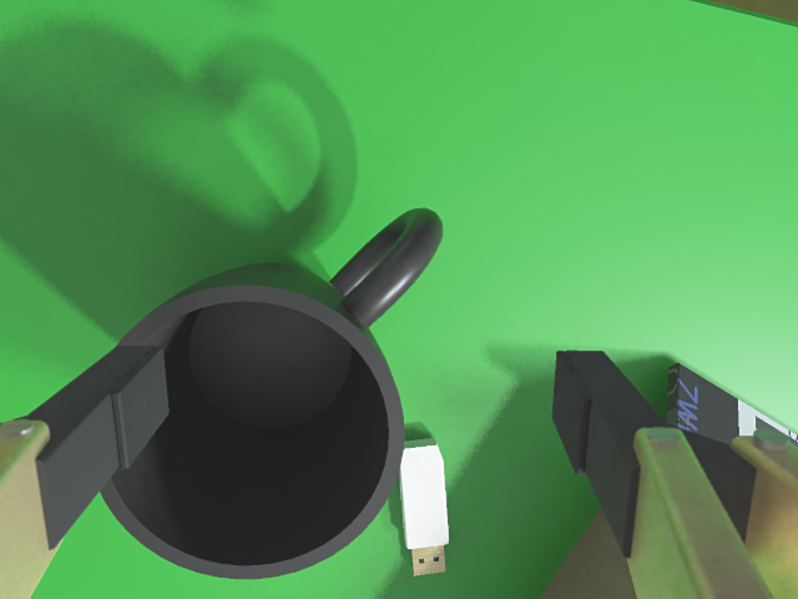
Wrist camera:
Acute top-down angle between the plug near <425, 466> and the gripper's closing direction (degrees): 85
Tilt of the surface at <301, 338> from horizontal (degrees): 0
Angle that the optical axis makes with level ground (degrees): 76
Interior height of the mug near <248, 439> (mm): 71
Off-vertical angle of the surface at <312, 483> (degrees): 5
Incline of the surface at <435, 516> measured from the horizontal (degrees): 0
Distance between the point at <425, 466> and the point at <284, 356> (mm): 62
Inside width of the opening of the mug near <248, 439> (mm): 67
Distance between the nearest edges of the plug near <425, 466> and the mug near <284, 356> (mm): 24
